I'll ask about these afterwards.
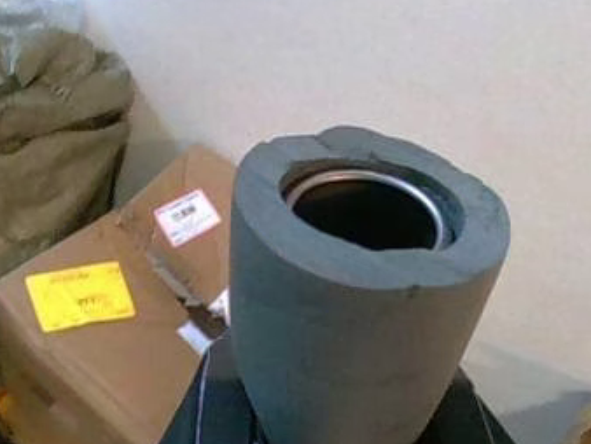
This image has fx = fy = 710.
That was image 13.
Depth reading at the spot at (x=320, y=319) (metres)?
0.060 m.

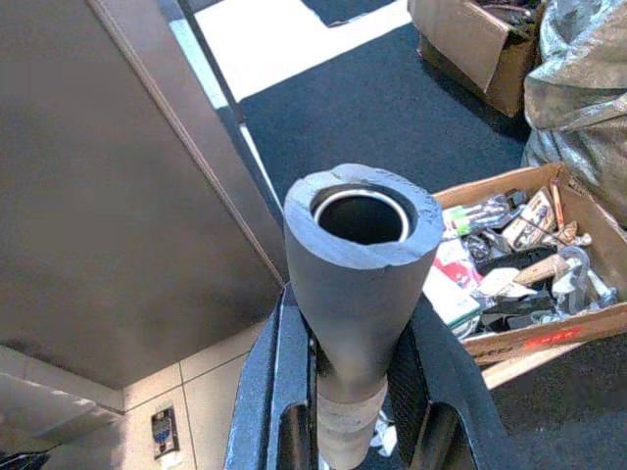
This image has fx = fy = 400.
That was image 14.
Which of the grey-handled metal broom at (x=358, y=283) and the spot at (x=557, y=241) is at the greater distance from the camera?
The spot at (x=557, y=241).

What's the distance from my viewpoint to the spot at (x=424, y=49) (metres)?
1.440 m.

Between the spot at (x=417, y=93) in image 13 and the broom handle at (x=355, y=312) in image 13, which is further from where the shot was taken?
The spot at (x=417, y=93) in image 13.

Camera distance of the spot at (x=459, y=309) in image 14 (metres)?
0.734 m.

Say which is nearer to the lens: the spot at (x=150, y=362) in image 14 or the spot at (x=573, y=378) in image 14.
The spot at (x=573, y=378) in image 14.

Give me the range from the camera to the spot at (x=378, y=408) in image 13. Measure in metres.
0.067 m.

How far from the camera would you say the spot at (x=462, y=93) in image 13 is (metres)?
0.611 m.

